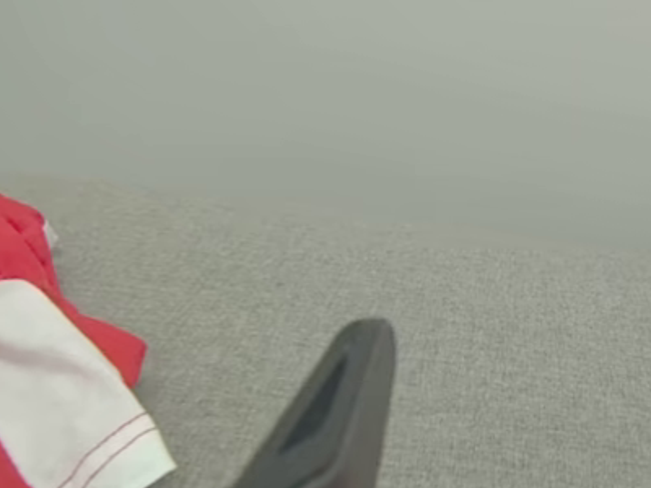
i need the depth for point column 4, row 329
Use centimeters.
Approximately 24.6cm.
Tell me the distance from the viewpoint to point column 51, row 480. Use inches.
Approximately 8.9in.
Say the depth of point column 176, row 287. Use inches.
Approximately 13.6in.
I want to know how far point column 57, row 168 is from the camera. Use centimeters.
Approximately 83.0cm.
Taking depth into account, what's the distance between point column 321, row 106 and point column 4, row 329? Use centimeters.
Approximately 50.2cm.
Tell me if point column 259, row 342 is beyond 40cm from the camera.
Nope.
